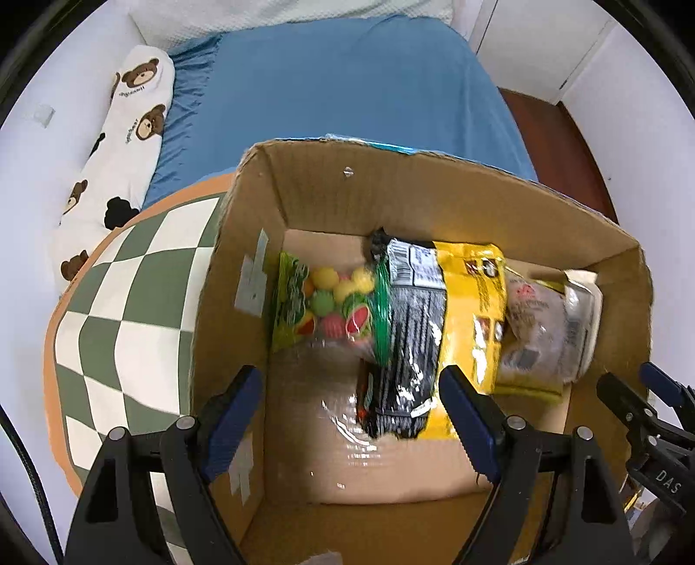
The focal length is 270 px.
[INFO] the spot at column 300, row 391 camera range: 19.5cm
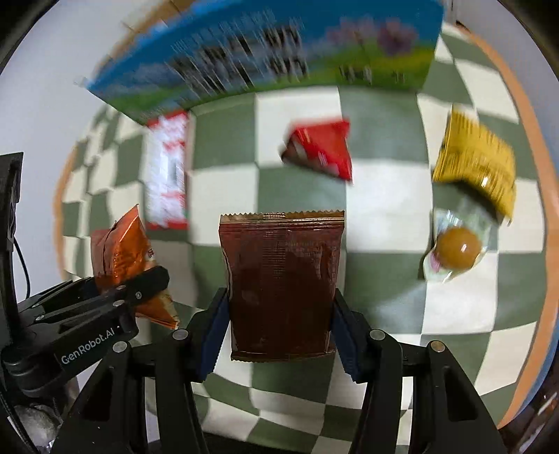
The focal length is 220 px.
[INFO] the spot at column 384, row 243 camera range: 15.4cm
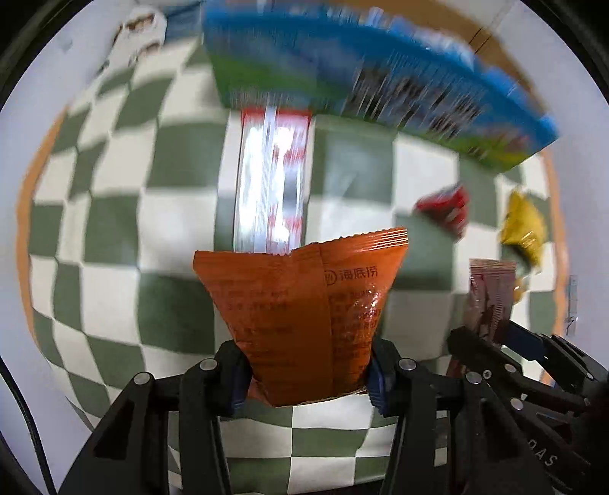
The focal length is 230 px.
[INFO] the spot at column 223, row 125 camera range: 17.4cm
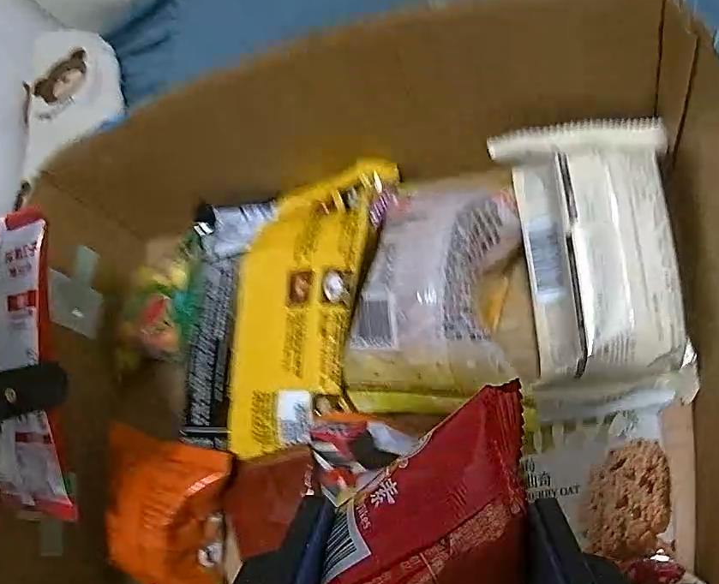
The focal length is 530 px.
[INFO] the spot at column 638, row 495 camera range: 15.2cm
